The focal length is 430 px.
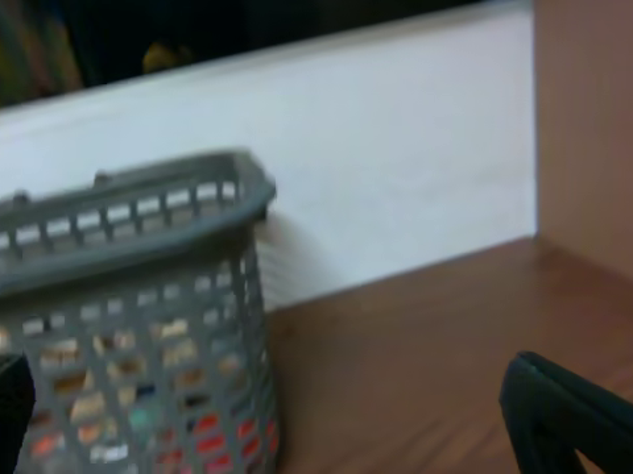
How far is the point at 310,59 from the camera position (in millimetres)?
588

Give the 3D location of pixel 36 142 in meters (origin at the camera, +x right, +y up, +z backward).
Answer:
(-0.366, 0.124, -0.521)

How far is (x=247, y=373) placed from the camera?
0.316 metres

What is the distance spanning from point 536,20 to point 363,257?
1.414 ft

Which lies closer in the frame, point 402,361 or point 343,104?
point 402,361

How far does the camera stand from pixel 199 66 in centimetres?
56.0

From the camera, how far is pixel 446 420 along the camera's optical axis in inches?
17.25

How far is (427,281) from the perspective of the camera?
69.4cm

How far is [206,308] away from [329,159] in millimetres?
408

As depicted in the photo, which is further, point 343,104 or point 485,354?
point 343,104

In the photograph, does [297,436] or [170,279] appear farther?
[297,436]

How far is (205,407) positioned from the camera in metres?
0.305

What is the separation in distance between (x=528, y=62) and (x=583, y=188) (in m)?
0.205

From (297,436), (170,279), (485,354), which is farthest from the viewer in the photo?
(485,354)

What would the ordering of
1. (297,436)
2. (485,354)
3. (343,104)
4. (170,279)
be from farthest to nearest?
(343,104)
(485,354)
(297,436)
(170,279)

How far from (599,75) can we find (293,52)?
0.396m

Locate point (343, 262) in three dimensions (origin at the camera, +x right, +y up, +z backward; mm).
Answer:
(42, -42, -702)

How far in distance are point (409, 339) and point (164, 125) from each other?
0.430 metres

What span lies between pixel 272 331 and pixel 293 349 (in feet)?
0.202

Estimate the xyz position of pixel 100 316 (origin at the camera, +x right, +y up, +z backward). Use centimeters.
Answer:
(-13.4, -5.0, -25.2)

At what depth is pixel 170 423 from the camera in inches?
11.81

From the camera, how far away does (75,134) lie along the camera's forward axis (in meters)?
0.531

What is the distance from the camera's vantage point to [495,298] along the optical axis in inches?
24.50
